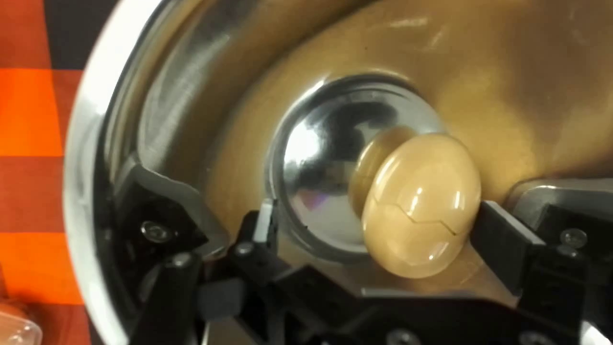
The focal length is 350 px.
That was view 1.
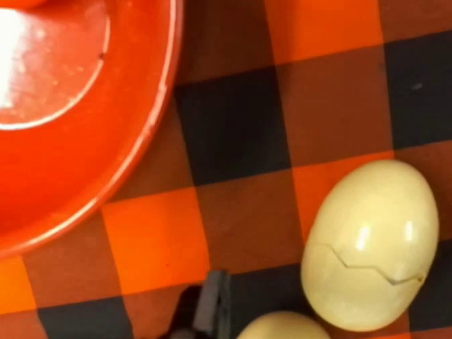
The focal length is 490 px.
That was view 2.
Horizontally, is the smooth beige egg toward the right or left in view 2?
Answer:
Right
